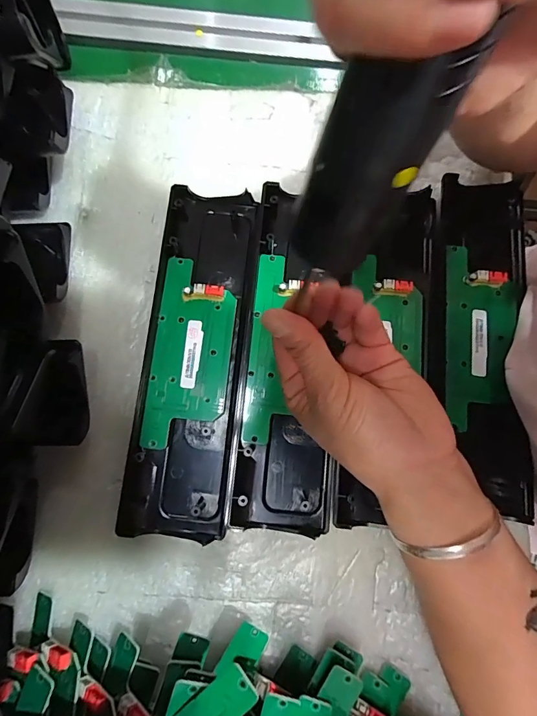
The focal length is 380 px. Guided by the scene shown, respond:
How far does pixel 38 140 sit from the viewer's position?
0.849ft

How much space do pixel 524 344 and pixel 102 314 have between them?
0.30 meters

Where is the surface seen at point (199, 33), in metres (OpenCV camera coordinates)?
(-0.062, -0.294, 0.343)

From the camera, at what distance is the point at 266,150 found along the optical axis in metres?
0.31

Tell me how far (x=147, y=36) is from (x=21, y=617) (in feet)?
1.55

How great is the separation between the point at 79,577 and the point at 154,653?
6.9 centimetres

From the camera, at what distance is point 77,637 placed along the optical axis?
8.98 inches

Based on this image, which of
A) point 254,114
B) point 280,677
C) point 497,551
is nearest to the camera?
point 497,551

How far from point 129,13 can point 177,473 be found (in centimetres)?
41.0

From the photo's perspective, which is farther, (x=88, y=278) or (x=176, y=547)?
(x=88, y=278)

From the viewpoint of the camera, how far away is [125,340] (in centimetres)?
28.5

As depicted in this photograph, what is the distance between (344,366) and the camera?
0.22m

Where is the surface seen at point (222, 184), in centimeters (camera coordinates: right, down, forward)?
(-3.7, -14.0, 30.5)

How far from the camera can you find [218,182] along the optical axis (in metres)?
0.30

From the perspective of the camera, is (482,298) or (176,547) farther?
(482,298)

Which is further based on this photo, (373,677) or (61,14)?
(61,14)

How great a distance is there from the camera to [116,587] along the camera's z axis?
0.25 metres

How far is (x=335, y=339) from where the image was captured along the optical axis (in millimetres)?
219

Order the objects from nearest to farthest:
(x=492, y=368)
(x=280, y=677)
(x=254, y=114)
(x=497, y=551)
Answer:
(x=497, y=551)
(x=280, y=677)
(x=492, y=368)
(x=254, y=114)

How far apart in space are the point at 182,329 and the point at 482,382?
219 mm

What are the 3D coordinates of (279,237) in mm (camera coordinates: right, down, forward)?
(9, -95, 300)

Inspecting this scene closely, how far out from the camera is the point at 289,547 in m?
0.26

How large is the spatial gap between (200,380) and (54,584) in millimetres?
166
